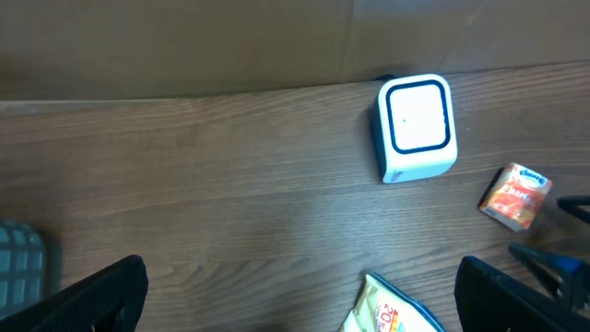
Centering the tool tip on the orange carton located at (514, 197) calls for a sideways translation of 27.8 cm to the right.
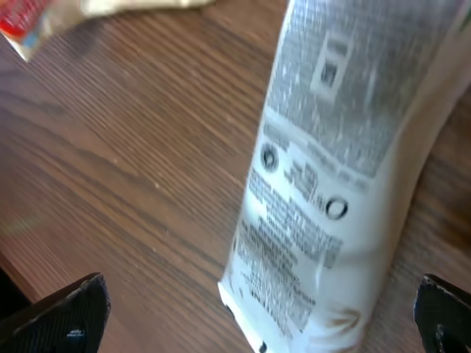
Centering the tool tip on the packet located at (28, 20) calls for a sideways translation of 9.5 cm to the left.
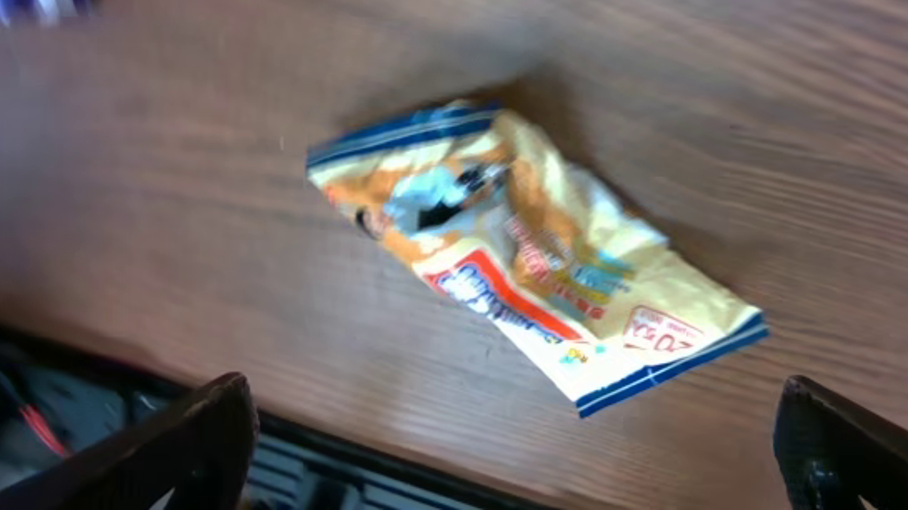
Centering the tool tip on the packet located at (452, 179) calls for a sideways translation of 2.8 cm to the left.
